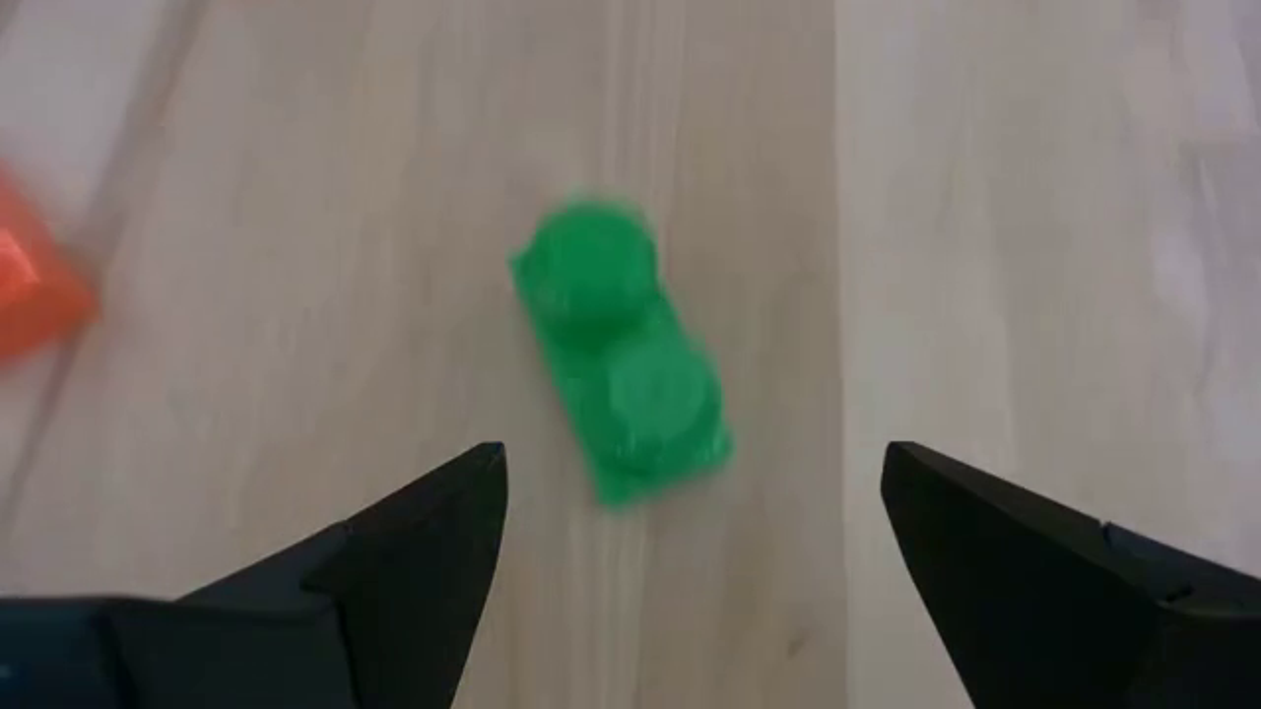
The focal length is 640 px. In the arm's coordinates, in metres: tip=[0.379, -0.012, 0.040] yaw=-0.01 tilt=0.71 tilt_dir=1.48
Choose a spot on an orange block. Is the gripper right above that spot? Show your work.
Orange block: pixel (46, 296)
Spot straight below the gripper: (670, 495)
Gap right in the picture ≈ -0.138 m
Gap up in the picture ≈ 0.040 m
Picture right, in the arm's axes = (cos(yaw), sin(yaw)) = (cos(-0.01), sin(-0.01)) = (1.000, -0.010)
Picture up, in the arm's axes = (-sin(yaw), cos(yaw)) = (0.010, 1.000)
Move = gap right · picture right + gap up · picture up = -0.138 · (1.000, -0.010) + 0.040 · (0.010, 1.000) = (-0.138, 0.041) m
Goal = tip + move = (0.379, -0.012) + (-0.138, 0.041) = (0.241, 0.029) m
Distance to move = √((-0.138)² + 0.041²) = 0.144 m
Lined up (within 0.02 m)? 0.144 ≥ 0.02, so no
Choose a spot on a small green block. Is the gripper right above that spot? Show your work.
Small green block: pixel (633, 373)
Spot straight below the gripper: (670, 495)
Gap right in the picture ≈ -0.010 m
Gap up in the picture ≈ 0.019 m
Picture right, in the arm's axes = (cos(yaw), sin(yaw)) = (cos(-0.01), sin(-0.01)) = (1.000, -0.010)
Picture up, in the arm's axes = (-sin(yaw), cos(yaw)) = (0.010, 1.000)
Move = gap right · picture right + gap up · picture up = -0.010 · (1.000, -0.010) + 0.019 · (0.010, 1.000) = (-0.010, 0.019) m
Goal = tip + move = (0.379, -0.012) + (-0.010, 0.019) = (0.369, 0.007) m
Distance to move = √((-0.010)² + 0.019²) = 0.021 m
Lined up (within 0.02 m)? 0.021 ≥ 0.02, so no
